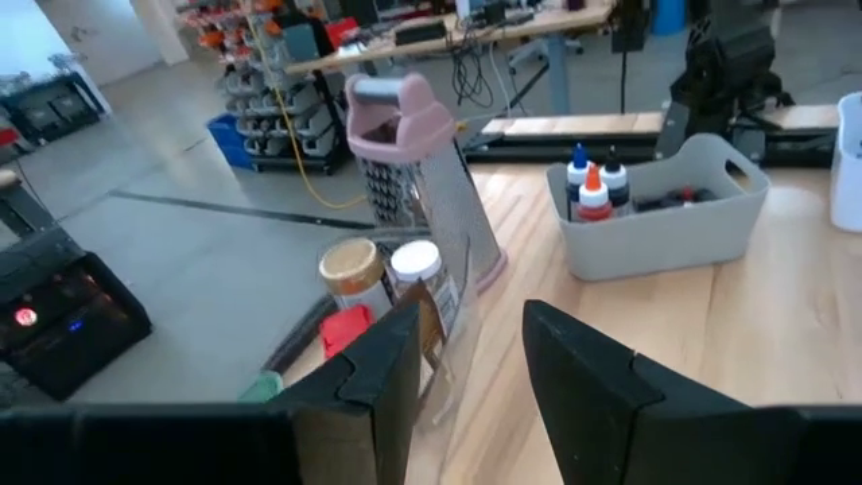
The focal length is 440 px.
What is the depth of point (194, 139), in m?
4.525
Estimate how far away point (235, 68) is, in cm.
315.1
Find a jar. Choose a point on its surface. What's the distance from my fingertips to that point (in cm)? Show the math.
Where the fingertips would meet: at (475, 322), depth ≈ 11.0 cm
Jar: at (352, 268), depth ≈ 40.6 cm
Forward = object depth - fingertip depth = 40.6 - 11.0 = 29.6 cm
Right of the fingertips ≈ -8.7 cm
Down from the fingertips ≈ 0.2 cm
Distance = √(forward² + right² + down²) = √(29.6² + (-8.7)² + 0.2²) = 30.9 cm
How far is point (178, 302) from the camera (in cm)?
228.6
